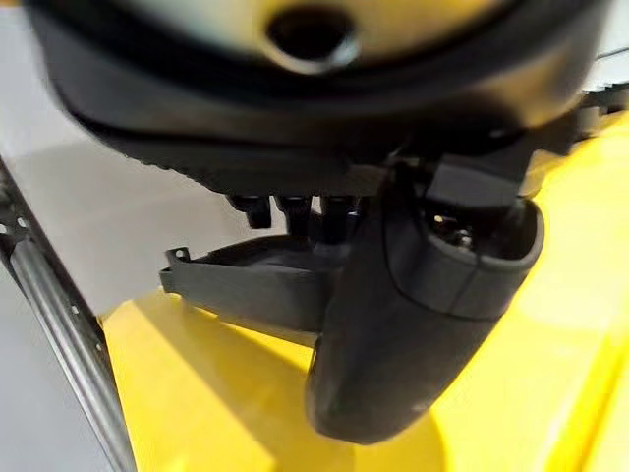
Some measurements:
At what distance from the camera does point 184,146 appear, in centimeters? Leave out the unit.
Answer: 6.2
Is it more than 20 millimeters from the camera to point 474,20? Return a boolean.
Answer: True
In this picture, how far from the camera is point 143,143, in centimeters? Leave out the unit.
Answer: 6.2
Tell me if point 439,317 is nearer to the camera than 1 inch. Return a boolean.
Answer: False
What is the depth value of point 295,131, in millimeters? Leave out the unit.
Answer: 56
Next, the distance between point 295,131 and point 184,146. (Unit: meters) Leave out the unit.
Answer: 0.025
